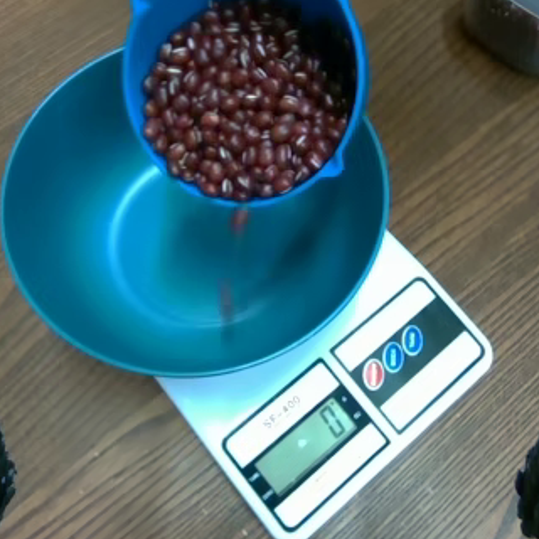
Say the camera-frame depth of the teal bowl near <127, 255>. It's 293 millimetres away.
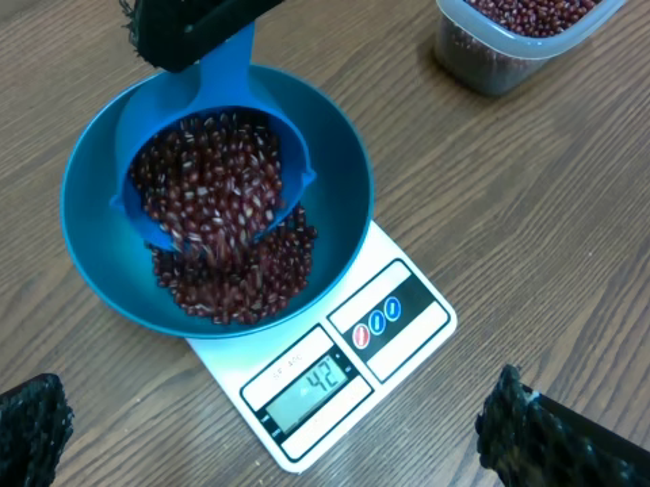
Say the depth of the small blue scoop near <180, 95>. It's 157 millimetres away.
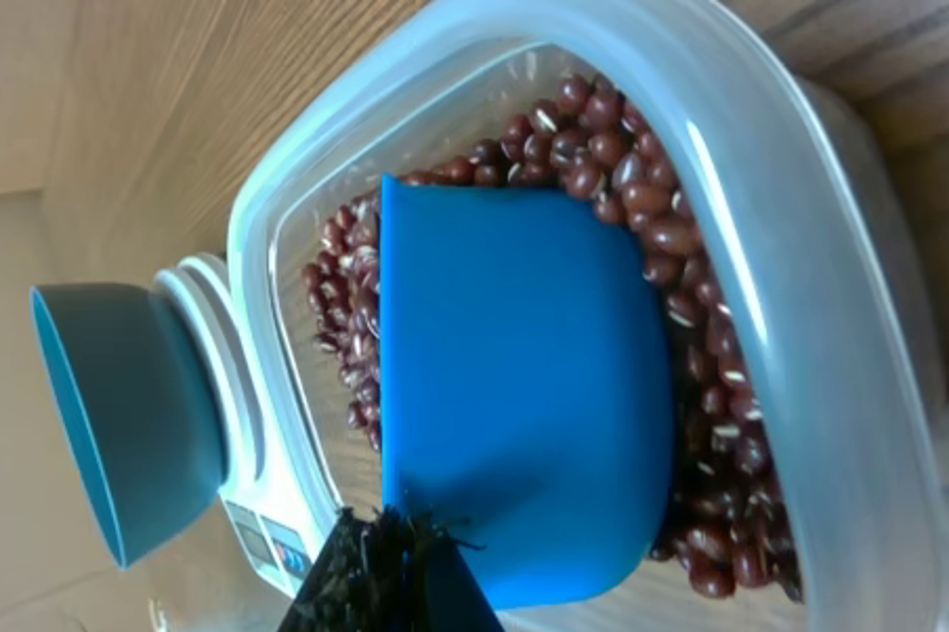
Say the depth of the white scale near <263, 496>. It's 395 millimetres away.
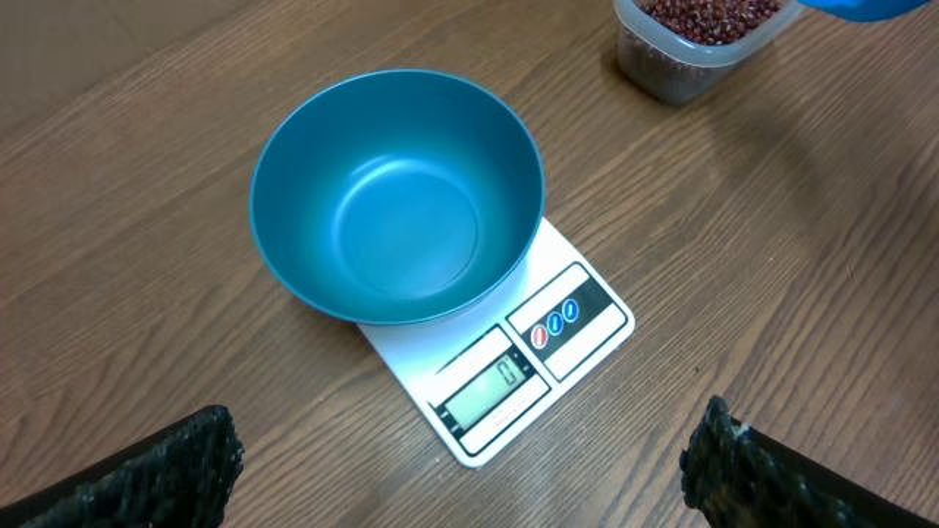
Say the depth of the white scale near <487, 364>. It's 310 millimetres away.
